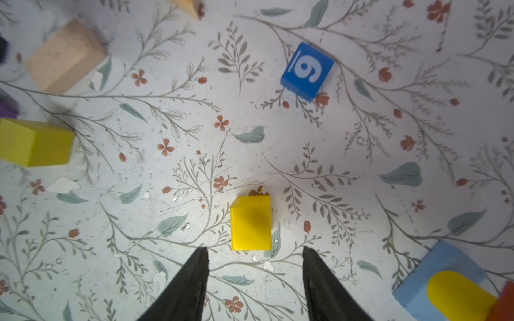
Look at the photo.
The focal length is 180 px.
Prompt: Dragging the light blue block at pixel column 434, row 272 to the left in the image: toward the centre or away from the centre?
Response: toward the centre

Prompt: Measured horizontally, which side edge of the photo is a shorter distance from the light blue block at pixel column 434, row 272: left or right?
Response: right

